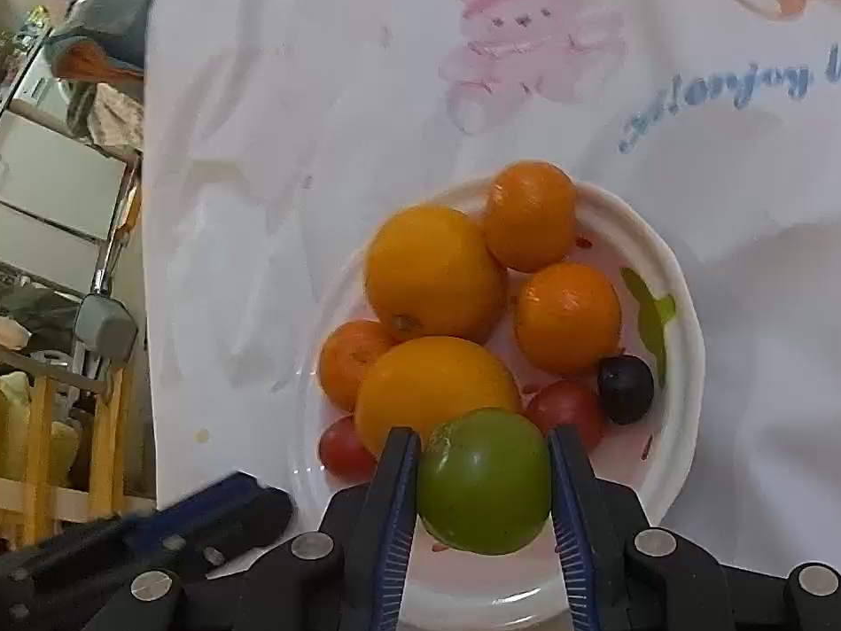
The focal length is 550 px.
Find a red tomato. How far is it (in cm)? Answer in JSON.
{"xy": [566, 401], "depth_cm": 19.0}
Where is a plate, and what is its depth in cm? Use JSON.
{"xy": [458, 592], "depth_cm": 19.1}
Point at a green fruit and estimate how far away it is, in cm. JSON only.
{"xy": [483, 480], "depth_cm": 10.2}
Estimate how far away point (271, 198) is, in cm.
35.2
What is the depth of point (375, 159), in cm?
30.7
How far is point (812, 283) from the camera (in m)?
0.16
